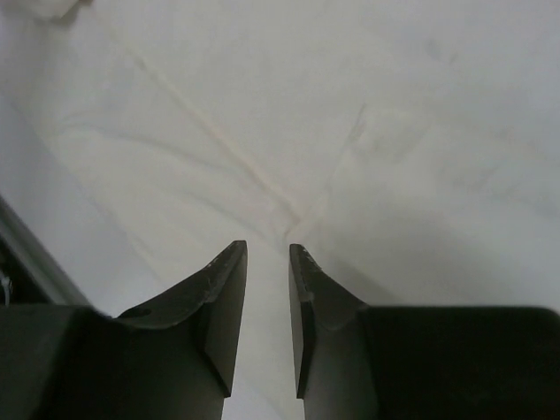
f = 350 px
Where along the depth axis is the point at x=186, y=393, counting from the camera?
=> approx. 2.7 inches
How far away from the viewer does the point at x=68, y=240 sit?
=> approx. 14.5 inches
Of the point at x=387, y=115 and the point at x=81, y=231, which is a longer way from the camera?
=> the point at x=81, y=231
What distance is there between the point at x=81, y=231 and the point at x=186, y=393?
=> approx. 13.5 inches
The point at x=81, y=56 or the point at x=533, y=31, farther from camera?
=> the point at x=81, y=56
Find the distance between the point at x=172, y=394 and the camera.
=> approx. 2.4 inches
